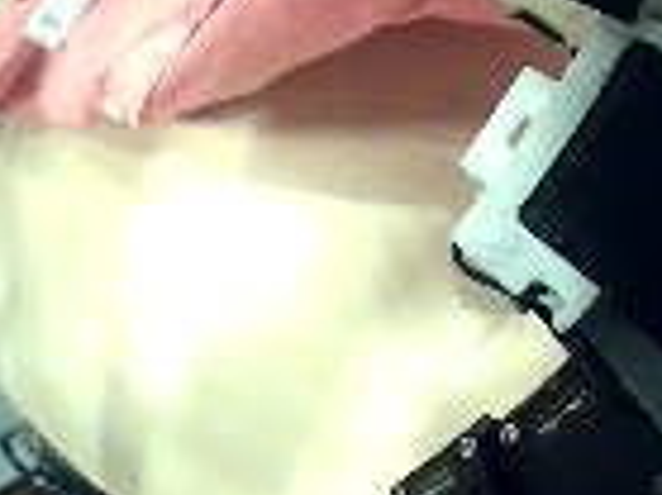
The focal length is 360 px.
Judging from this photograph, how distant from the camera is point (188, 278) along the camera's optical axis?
0.797 ft

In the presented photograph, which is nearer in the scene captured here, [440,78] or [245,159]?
[440,78]

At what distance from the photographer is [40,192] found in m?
0.292

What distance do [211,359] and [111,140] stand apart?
0.619 ft

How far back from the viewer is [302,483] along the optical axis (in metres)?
0.231

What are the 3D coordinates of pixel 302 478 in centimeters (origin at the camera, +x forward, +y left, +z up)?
(23.1, 2.3, -16.5)

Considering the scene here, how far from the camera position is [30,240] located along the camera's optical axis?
0.302 meters

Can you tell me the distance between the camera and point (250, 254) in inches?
8.95

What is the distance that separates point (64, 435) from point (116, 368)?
160 millimetres

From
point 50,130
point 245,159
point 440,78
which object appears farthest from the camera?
point 50,130

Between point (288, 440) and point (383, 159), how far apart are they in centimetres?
19.5

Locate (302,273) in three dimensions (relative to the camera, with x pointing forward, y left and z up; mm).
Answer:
(218, 18, -16)

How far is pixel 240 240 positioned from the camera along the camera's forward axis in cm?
22.9

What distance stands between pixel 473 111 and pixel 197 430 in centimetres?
29.3

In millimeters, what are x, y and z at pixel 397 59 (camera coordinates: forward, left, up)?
(191, -38, 110)

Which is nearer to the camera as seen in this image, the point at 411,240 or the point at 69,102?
the point at 411,240

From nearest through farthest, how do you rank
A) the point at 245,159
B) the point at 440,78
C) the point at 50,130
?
the point at 440,78, the point at 245,159, the point at 50,130

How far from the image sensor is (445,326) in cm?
19.5

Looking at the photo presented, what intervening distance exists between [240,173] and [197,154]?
0.123 feet

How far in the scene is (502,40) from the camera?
0.173 metres

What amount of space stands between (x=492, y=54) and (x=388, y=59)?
0.061 m

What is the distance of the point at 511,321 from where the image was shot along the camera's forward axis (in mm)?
184
